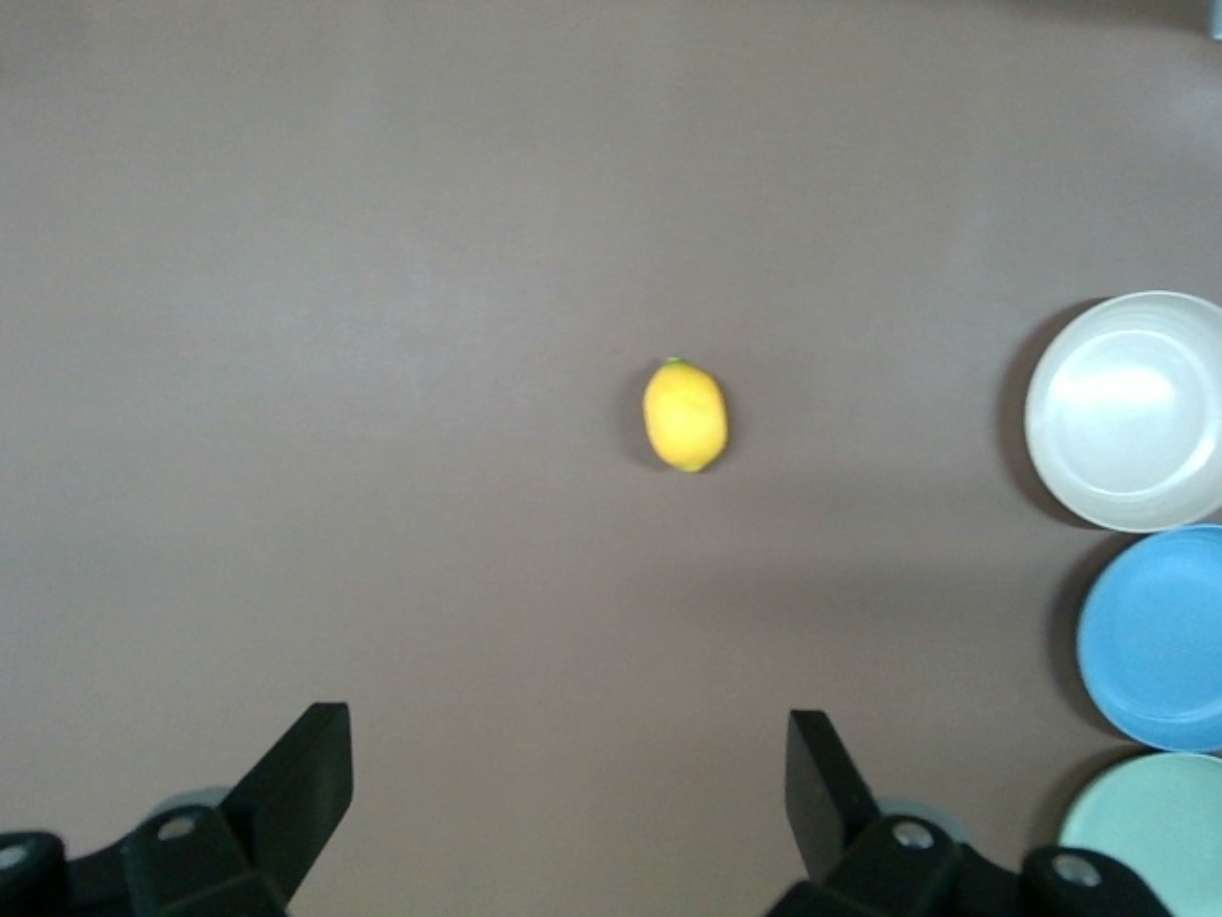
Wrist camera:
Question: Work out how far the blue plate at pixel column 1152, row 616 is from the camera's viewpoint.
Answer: That's 63.1 centimetres.

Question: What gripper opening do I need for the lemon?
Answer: The lemon: about 6.4 centimetres.

